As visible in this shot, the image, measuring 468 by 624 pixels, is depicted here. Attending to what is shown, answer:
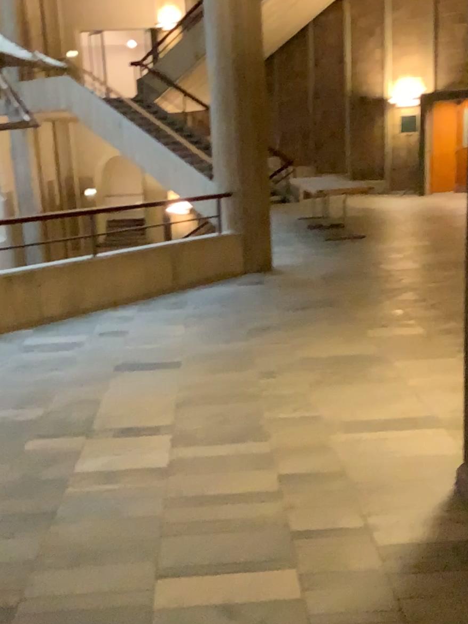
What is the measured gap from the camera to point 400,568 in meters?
2.94

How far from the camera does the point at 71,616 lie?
2748 millimetres

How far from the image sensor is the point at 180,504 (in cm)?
356

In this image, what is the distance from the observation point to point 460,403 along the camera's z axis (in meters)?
4.44

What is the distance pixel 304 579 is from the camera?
2.89m

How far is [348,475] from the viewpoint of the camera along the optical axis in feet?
12.3

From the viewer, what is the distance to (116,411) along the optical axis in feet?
15.7

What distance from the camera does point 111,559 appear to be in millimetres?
3102

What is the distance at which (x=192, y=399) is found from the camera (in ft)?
16.2
